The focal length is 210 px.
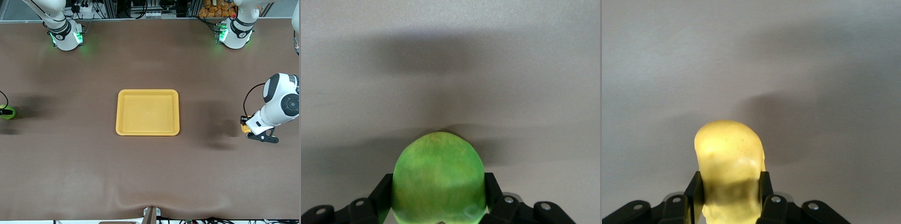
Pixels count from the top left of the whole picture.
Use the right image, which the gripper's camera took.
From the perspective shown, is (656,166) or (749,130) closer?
(749,130)

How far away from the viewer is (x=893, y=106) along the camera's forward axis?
236 millimetres

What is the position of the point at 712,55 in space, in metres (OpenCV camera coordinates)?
(-0.042, -0.061, 0.223)

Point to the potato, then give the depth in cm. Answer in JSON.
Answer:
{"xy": [728, 170], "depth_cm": 13.9}

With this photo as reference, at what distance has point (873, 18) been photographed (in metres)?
0.211

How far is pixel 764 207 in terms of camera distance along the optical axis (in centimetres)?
11.0

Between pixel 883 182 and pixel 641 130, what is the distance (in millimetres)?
306

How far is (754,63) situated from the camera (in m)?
0.225

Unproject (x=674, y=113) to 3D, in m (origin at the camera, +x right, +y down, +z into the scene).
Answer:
(-0.091, 0.002, 0.242)

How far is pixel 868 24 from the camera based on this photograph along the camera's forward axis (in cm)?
21.3

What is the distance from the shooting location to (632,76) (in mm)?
230

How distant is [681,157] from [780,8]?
0.672ft

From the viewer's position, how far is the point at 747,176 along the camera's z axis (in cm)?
14.3

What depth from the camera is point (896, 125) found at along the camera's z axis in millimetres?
242

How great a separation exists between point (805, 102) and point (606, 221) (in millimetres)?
201

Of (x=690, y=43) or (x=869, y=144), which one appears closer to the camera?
(x=690, y=43)

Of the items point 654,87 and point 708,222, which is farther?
point 654,87

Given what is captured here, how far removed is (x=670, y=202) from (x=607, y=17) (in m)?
0.209
